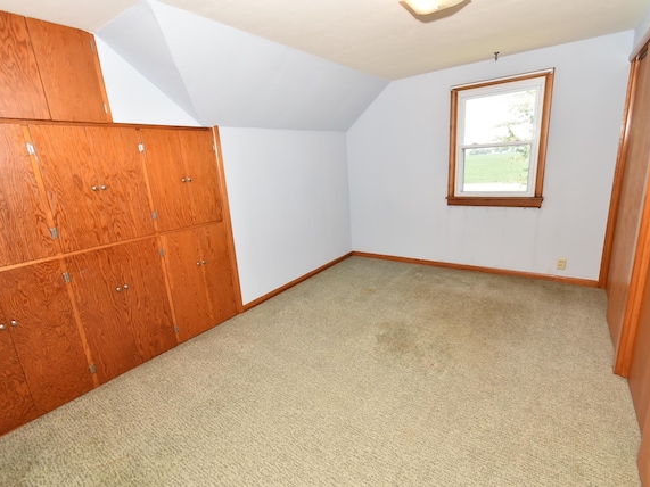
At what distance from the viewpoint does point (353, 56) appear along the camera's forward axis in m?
2.75

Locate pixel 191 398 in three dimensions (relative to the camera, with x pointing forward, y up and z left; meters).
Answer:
(2.04, -1.00, 0.86)

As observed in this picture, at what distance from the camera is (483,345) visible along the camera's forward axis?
2.37 metres

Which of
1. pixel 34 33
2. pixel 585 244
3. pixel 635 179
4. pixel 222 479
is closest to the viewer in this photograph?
pixel 222 479

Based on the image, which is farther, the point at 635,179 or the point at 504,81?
the point at 504,81

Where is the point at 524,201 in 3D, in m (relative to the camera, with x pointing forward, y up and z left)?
(3.30, 0.43, -2.07)

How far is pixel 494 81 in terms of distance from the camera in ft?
10.5

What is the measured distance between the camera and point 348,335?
8.73 feet

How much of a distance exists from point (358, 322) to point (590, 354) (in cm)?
166

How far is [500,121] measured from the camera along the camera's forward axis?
10.9 ft

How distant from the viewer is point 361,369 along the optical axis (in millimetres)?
2219

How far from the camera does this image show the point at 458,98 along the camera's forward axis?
345cm

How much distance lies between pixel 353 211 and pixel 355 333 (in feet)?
7.70

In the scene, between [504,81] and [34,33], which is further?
[504,81]

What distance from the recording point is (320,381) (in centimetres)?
213

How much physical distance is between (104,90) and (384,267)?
3.34 metres

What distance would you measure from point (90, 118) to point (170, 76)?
23.0 inches

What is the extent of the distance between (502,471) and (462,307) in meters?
1.65

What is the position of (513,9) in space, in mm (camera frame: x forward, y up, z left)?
(2064, 1523, -1231)

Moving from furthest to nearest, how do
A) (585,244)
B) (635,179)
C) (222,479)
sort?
(585,244) > (635,179) > (222,479)

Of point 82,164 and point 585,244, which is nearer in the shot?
point 82,164

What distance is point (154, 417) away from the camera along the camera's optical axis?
1.91m

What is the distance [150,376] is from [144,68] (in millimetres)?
2188
